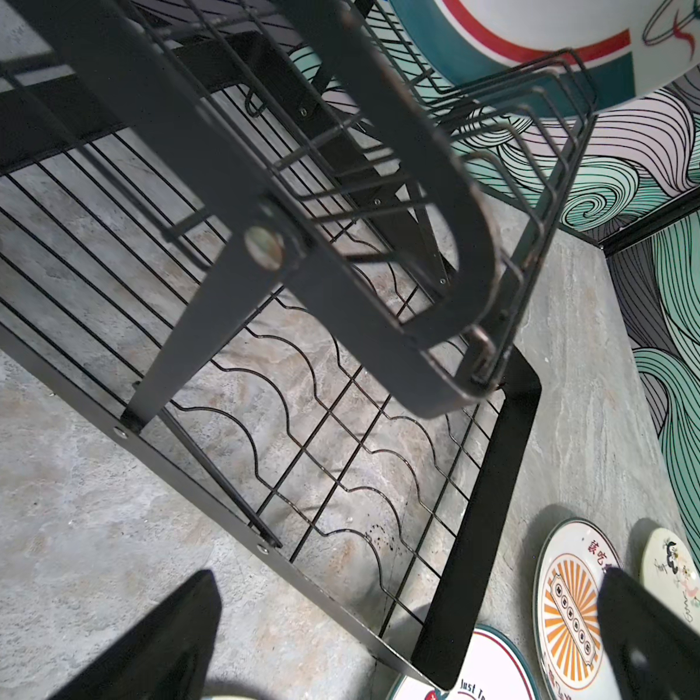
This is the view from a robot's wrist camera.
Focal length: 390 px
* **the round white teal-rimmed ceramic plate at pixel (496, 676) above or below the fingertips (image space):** below
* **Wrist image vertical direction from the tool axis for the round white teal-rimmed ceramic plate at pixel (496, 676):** down
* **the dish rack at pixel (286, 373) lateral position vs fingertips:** 10 cm left
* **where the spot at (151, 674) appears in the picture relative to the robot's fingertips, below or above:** below
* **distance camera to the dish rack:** 31 cm
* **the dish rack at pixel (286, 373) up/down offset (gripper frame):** 6 cm down
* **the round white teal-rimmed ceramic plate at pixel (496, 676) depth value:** 35 cm
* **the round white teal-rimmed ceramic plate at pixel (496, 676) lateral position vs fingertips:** 8 cm right
